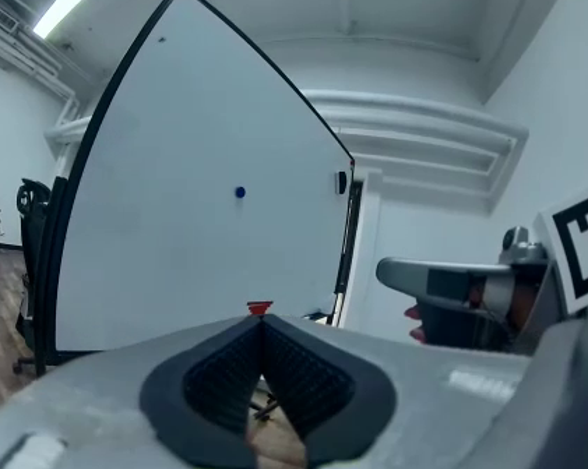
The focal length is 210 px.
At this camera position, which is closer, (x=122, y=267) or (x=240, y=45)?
(x=122, y=267)

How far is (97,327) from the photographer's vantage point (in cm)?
28.9

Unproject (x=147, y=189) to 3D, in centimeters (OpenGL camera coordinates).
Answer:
(-29.2, 8.6, -35.0)

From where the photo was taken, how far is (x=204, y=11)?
1.167 feet

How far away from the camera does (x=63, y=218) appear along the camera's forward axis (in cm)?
22.7

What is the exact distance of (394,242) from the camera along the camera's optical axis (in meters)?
1.586

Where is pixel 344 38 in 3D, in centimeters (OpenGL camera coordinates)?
(61.8, 198.4, -165.0)

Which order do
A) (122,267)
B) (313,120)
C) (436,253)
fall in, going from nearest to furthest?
1. (122,267)
2. (313,120)
3. (436,253)

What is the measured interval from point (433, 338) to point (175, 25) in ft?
2.389

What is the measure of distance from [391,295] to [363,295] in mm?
210

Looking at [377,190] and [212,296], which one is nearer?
[212,296]

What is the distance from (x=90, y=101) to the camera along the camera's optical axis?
218.9 centimetres

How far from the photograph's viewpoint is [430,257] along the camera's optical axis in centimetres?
154.4

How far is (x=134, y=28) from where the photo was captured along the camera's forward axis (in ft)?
4.725

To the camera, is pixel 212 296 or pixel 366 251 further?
pixel 366 251

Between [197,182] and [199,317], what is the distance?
0.344 meters

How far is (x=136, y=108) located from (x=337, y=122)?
4.574 ft

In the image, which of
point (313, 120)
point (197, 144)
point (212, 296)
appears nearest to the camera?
point (197, 144)

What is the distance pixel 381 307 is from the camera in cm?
154.0

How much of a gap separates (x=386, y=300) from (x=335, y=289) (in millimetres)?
563

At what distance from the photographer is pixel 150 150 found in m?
0.339

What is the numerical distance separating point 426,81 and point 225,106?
2023 mm

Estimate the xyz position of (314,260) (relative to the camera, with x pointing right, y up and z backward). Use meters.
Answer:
(0.096, -0.118, -0.976)
